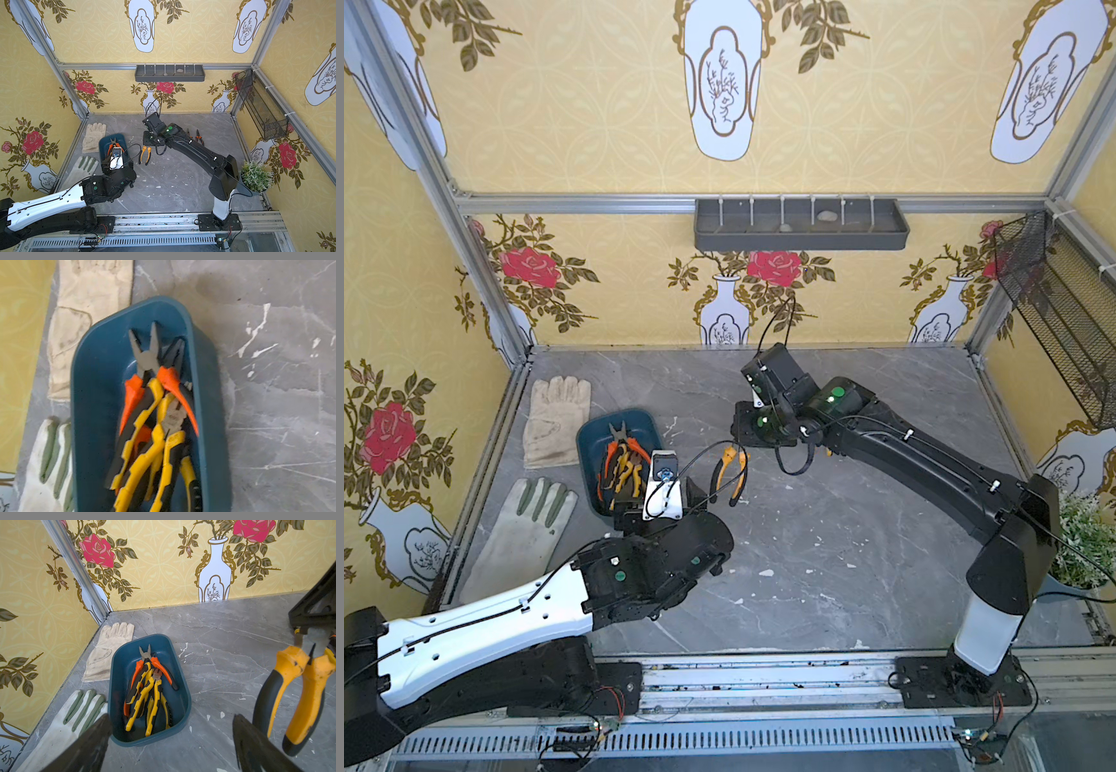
what's the real distance the box seen at (89,380) to the spot at (110,271)
0.158 m.

Which is at a greater distance from the camera, the spot at (175,474) or the box seen at (89,380)?
The box seen at (89,380).

Compared with the spot at (74,296), is the spot at (328,353) closer to the camera?
Yes.

Does the spot at (37,441) or the spot at (177,476) sit farther from the camera?
The spot at (37,441).

Estimate the camera's range to the spot at (218,472).
0.313 m.

